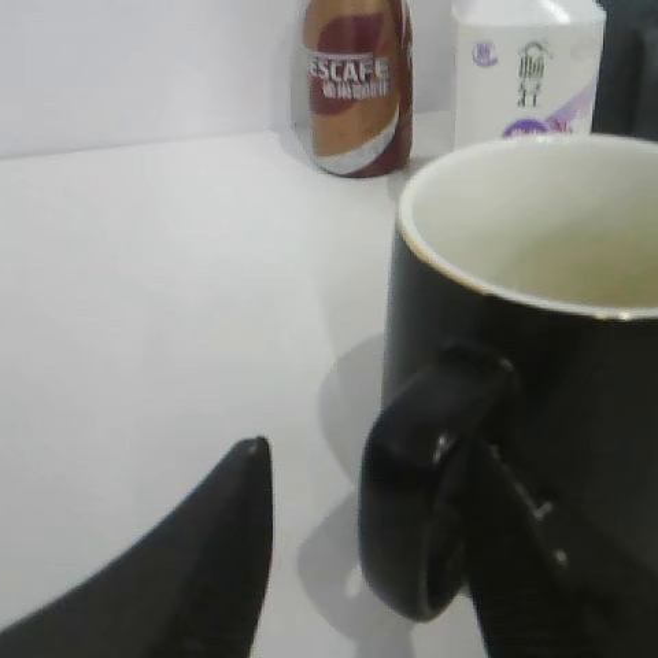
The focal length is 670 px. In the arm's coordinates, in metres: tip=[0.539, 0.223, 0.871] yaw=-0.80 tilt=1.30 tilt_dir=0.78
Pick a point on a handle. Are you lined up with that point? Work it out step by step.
Handle: at (427, 509)
Going straight down, the gripper lands at: (366, 505)
Offset right in the image ≈ 0.009 m
Offset up in the image ≈ -0.006 m
Image right, in the arm's axes = (cos(yaw), sin(yaw)) = (cos(-0.80), sin(-0.80)) = (0.697, -0.717)
Image up, in the arm's axes = (-sin(yaw), cos(yaw)) = (0.717, 0.697)
Move = offset right × image right + offset up × image up = 0.009 × (0.697, -0.717) + (-0.006) × (0.717, 0.697) = (0.002, -0.011) m
Target = tip + move = (0.539, 0.223) + (0.002, -0.011) = (0.541, 0.212) m
Length of the move = √(0.002² + (-0.011)²) = 0.011 m
Lined up (within 0.02 m)? 0.011 < 0.02, so yes
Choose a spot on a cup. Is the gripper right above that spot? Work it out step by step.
Cup: at (598, 344)
Going straight down, the gripper lands at: (366, 505)
Offset right in the image ≈ 0.039 m
Offset up in the image ≈ 0.013 m
Image right, in the arm's axes = (cos(yaw), sin(yaw)) = (cos(-0.80), sin(-0.80)) = (0.697, -0.717)
Image up, in the arm's axes = (-sin(yaw), cos(yaw)) = (0.717, 0.697)
Move = offset right × image right + offset up × image up = 0.039 × (0.697, -0.717) + 0.013 × (0.717, 0.697) = (0.037, -0.019) m
Target = tip + move = (0.539, 0.223) + (0.037, -0.019) = (0.576, 0.204) m
Length of the move = √(0.037² + (-0.019)²) = 0.042 m
Lined up (within 0.02 m)? 0.042 ≥ 0.02, so no
